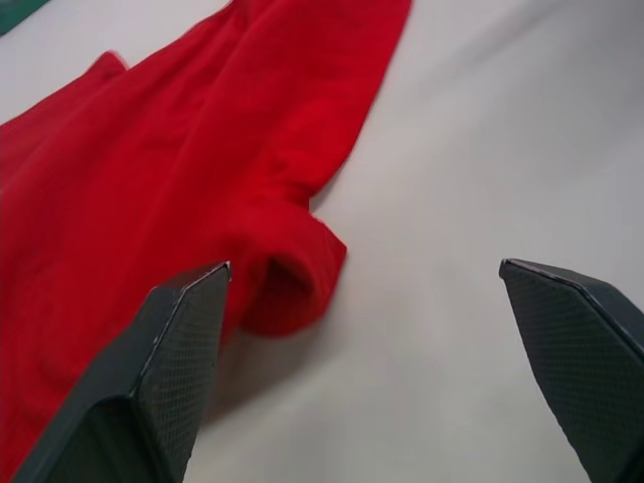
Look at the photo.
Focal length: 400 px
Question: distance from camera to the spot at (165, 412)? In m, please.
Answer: 0.062 meters

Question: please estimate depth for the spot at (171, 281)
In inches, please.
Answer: 3.1 inches

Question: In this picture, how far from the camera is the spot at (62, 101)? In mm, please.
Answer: 303 millimeters

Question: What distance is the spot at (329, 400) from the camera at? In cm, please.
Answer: 13.5 centimeters

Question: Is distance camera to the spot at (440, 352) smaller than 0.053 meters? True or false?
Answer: False

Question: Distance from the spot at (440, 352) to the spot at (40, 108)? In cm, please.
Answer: 34.8 centimeters

